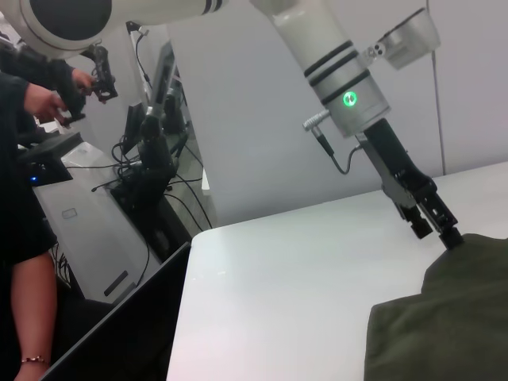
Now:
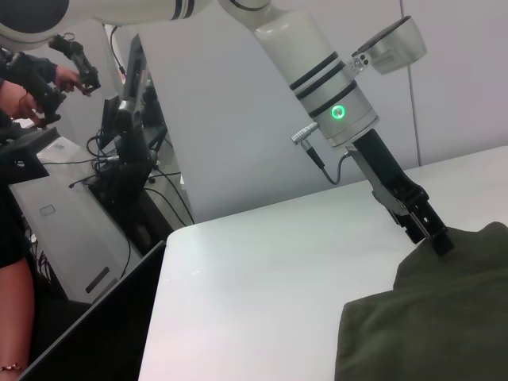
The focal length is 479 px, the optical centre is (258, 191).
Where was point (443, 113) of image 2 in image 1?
[468, 123]
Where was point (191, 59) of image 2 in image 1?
[220, 64]
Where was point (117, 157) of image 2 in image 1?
[140, 162]
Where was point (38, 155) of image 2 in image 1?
[62, 159]
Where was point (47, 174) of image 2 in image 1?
[70, 177]
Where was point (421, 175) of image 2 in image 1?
[444, 183]
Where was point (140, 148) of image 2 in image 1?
[163, 154]
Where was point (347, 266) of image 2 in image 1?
[373, 270]
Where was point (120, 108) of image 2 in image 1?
[147, 113]
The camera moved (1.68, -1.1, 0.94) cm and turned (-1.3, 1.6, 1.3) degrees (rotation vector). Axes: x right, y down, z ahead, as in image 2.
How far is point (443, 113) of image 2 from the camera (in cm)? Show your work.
Match in image 1: (468, 123)
Lens distortion: small
Without the rotation = (468, 123) rotated by (1.3, -1.6, -1.3) degrees = (451, 108)
Disparity in x = 451 − 443 = 8 px, too small to triangulate
Depth ≈ 78.1 cm
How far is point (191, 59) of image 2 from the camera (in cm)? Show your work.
Match in image 1: (220, 64)
Lens distortion: small
Without the rotation = (220, 64) rotated by (1.3, -1.6, -1.3) degrees = (203, 53)
Disparity in x = 203 − 191 = 12 px
Pixels from centre = 203 − 258 = -55 px
Depth = (focal length × move right − pixels from centre × move ahead) ÷ disparity = (479 × 1.68 − (-55) × 0.94) ÷ 12 = (804.72 − (-51.7)) ÷ 12 = 856.42 ÷ 12 = 71.4 cm
